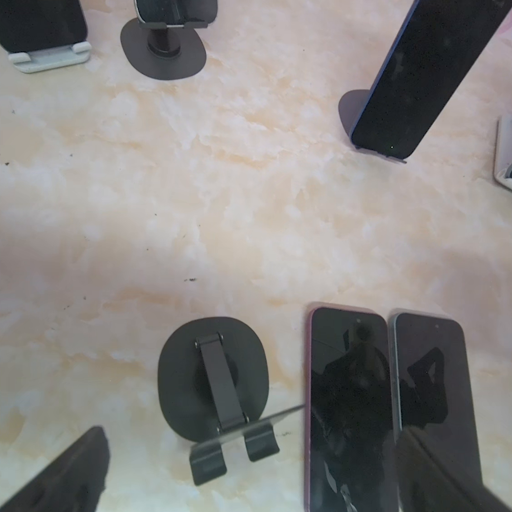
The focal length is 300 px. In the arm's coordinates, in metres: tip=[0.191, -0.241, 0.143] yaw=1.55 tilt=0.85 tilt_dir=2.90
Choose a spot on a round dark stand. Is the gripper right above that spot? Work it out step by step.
Round dark stand: pixel (163, 51)
Going straight down, the gripper lands at: (199, 416)
Error right in the picture ~ -0.054 m
Error up in the picture ~ 0.315 m
Picture right, in the arm's axes = (cos(yaw), sin(yaw)) = (cos(1.55), sin(1.55)) = (0.021, 1.000)
Picture up, in the arm's axes = (-sin(yaw), cos(yaw)) = (-1.000, 0.021)
Move = error right * picture right + error up * picture up = -0.054 * (0.021, 1.000) + 0.315 * (-1.000, 0.021) = (-0.316, -0.047) m
Target = tip + move = (0.191, -0.241) + (-0.316, -0.047) = (-0.125, -0.288) m
Length of the move = sqrt((-0.316)**2 + (-0.047)**2) = 0.319 m
Lined up (within 0.02 m)? 0.319 >= 0.02, so no
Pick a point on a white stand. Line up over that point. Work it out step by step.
White stand: pixel (67, 55)
Going straight down, the gripper lands at: (199, 416)
Error right in the picture ~ -0.135 m
Error up in the picture ~ 0.282 m
Picture right, in the arm's axes = (cos(yaw), sin(yaw)) = (cos(1.55), sin(1.55)) = (0.021, 1.000)
Picture up, in the arm's axes = (-sin(yaw), cos(yaw)) = (-1.000, 0.021)
Move = error right * picture right + error up * picture up = -0.135 * (0.021, 1.000) + 0.282 * (-1.000, 0.021) = (-0.285, -0.129) m
Target = tip + move = (0.191, -0.241) + (-0.285, -0.129) = (-0.094, -0.370) m
Length of the move = sqrt((-0.285)**2 + (-0.129)**2) = 0.313 m
Lined up already (within 0.02 m)? 0.313 >= 0.02, so no
